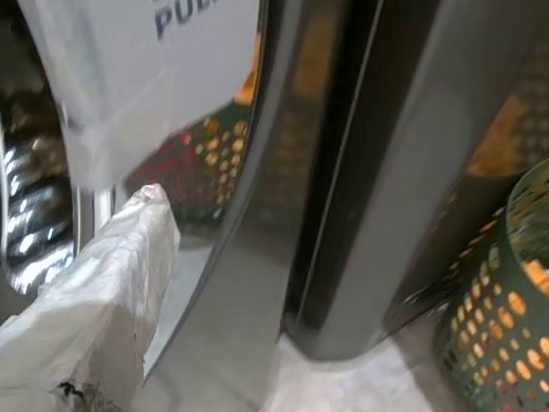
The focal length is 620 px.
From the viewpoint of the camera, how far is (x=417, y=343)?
0.695 m

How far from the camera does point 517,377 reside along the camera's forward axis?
47.7 centimetres

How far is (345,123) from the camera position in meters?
0.337

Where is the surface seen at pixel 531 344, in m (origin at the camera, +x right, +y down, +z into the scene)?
(0.189, 0.102, 0.434)

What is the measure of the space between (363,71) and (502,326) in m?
0.263

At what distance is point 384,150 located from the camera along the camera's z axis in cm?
34.8

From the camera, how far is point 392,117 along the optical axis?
12.82 inches

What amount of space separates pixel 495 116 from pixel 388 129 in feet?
0.252

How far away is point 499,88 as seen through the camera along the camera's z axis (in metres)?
0.334

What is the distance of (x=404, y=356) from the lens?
69.0cm

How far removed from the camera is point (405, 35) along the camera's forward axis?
281 mm

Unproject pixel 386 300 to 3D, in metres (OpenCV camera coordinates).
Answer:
(0.099, 0.084, 0.544)

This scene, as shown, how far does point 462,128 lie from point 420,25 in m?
0.098

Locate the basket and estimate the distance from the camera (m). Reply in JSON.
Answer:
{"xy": [538, 357], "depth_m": 0.437}
